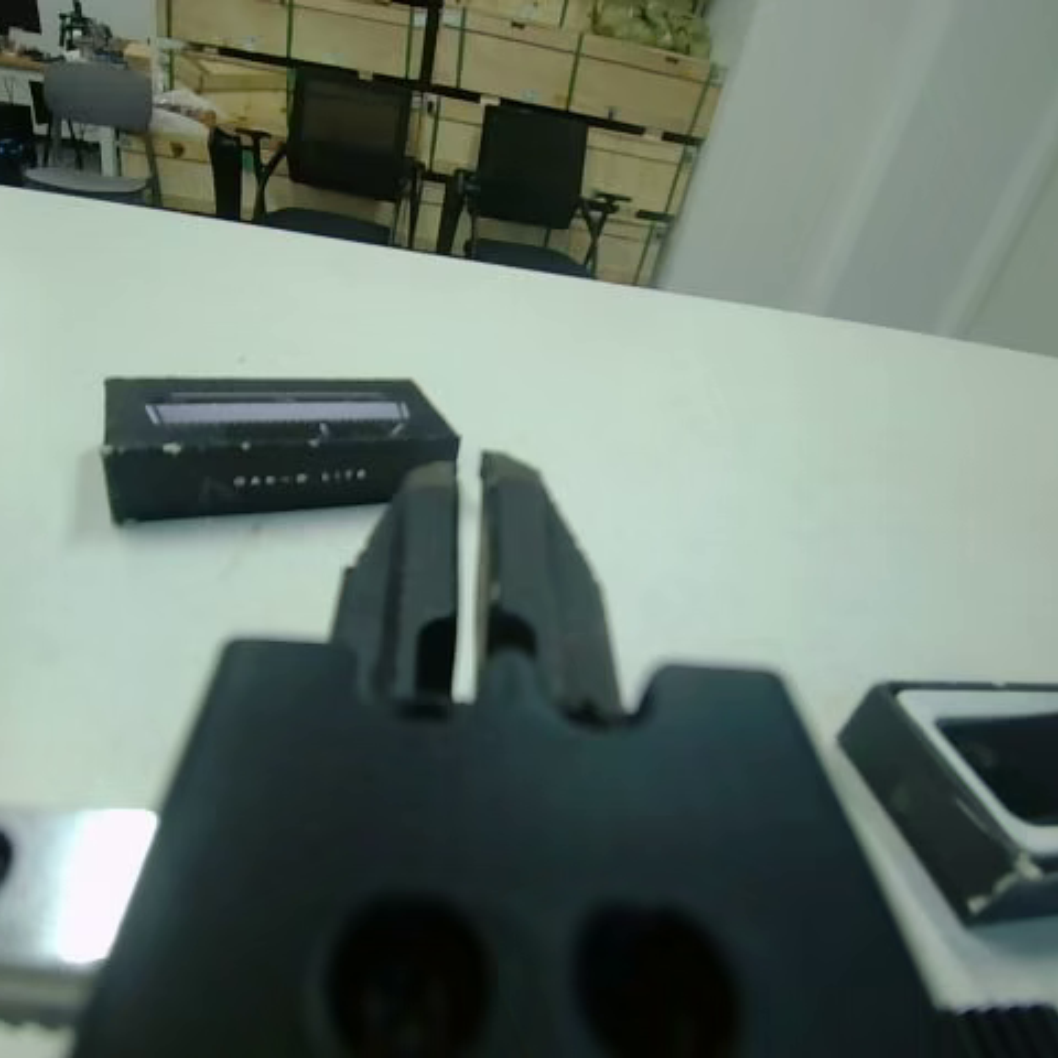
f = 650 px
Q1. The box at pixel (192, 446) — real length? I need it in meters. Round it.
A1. 0.11 m

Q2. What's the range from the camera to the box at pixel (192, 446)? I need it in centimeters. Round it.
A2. 19 cm

